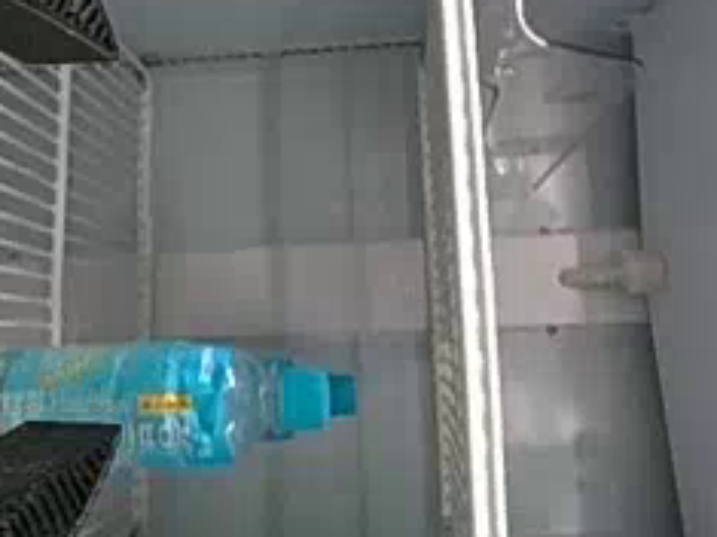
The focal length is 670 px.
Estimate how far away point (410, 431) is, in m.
0.608
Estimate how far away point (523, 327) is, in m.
0.614
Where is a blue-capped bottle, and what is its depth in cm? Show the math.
Pixel: (199, 401)
Edge pixels: (128, 346), (128, 465)
Apparent span = 465 - 346 = 119 px
Actual span ≈ 5.7 cm
Depth = focal length * actual span / apparent span = 670 * 5.7 / 119 = 32.1 cm
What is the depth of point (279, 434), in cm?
32.7
